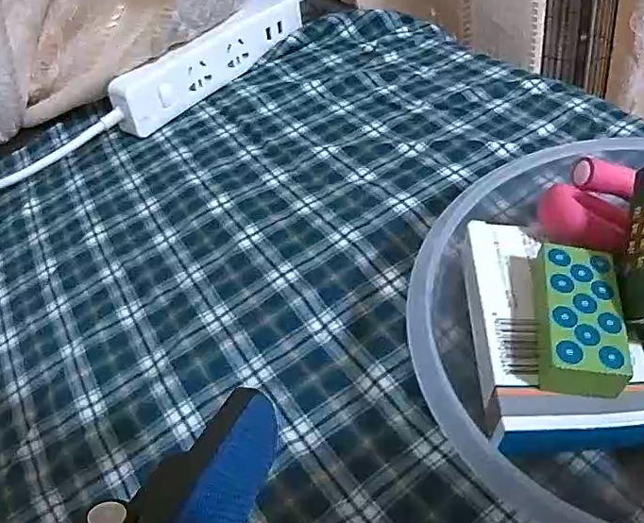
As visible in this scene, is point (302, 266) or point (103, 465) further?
point (302, 266)

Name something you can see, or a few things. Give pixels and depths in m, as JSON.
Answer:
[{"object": "desk", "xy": [4, 313], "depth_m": 0.313}]

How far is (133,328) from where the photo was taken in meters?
0.286

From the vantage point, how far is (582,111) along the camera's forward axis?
34.8cm

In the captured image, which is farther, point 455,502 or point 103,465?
point 103,465

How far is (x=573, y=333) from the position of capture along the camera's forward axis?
0.182 meters

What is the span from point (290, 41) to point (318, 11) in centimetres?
9.6

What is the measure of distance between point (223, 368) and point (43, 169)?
269mm

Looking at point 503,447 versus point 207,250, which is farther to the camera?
point 207,250

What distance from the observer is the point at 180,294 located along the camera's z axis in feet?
0.972

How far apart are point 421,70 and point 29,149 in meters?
0.333

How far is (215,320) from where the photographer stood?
0.276 metres

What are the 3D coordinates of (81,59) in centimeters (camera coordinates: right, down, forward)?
(-21.1, -16.1, 44.1)

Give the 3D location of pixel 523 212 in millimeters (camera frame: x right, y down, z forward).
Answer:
(92, -22, 257)

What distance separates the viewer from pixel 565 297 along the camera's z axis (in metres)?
0.194

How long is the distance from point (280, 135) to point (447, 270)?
0.196 metres

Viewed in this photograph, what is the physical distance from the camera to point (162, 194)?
0.362m

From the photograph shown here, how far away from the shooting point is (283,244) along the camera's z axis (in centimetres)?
30.5
